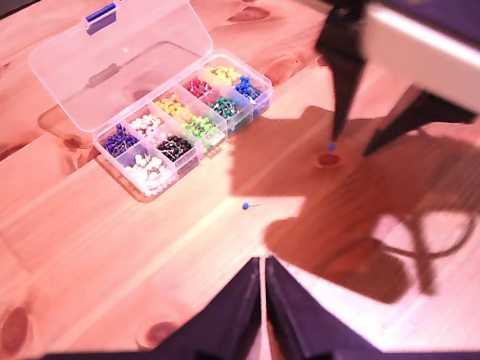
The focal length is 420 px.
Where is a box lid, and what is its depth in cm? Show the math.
Pixel: (125, 49)
Edge pixels: (53, 97), (190, 5)
Span in pixels = √((190 − 53)² + (97 − 5)²) = 165 px
Real span ≈ 13.1 cm
Depth = focal length × real span ÷ span in pixels = 420 × 13.1 ÷ 165 = 33.3 cm
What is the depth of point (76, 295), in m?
0.252
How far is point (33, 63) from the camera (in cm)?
28.4
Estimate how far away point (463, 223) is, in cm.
27.0
